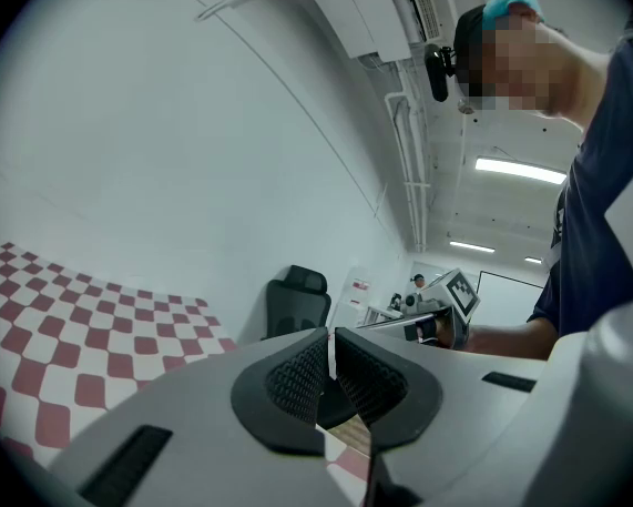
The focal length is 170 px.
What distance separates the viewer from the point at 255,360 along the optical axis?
75 mm

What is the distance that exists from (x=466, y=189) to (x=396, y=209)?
160.0 centimetres

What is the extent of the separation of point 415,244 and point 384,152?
297.1 cm

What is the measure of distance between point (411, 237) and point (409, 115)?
3.862 metres

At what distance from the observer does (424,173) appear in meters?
1.738

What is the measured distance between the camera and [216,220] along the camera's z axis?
777 millimetres

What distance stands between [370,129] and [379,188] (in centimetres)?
81.0

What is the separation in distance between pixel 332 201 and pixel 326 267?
62.3cm

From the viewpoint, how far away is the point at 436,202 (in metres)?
3.366

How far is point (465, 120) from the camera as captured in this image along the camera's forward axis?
980 mm

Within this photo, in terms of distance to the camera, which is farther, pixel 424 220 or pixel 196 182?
pixel 424 220

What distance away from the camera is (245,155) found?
0.789 m

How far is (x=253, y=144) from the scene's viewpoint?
79.7cm

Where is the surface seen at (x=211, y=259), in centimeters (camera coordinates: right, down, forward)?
(-54.3, 3.3, 79.8)

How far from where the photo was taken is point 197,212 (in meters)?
0.698

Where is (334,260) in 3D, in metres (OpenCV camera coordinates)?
(0.176, 0.068, 1.664)

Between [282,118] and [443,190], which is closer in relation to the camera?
[282,118]

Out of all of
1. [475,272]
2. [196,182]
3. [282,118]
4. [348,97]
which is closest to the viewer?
[196,182]

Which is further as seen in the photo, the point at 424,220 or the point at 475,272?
the point at 475,272

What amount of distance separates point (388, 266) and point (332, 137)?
2832mm

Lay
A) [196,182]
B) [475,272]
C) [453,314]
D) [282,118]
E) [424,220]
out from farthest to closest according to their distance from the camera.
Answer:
[475,272] → [424,220] → [282,118] → [196,182] → [453,314]

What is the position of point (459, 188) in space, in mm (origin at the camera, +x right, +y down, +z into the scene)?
(2900, -1316, 2562)

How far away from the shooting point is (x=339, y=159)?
1.371m
